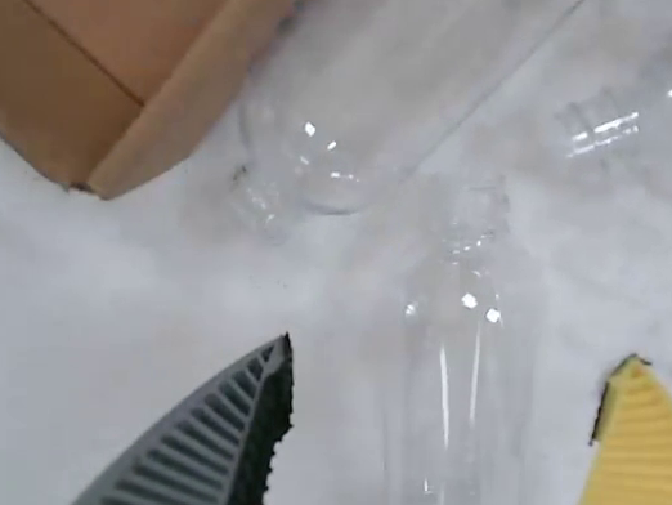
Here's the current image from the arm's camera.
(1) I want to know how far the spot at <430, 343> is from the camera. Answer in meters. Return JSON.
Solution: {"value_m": 0.177}
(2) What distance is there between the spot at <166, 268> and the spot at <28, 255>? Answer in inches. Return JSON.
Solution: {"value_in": 1.8}
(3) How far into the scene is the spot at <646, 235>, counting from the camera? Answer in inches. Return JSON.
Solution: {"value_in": 6.3}
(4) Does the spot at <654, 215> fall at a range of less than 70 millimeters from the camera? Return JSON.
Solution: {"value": false}
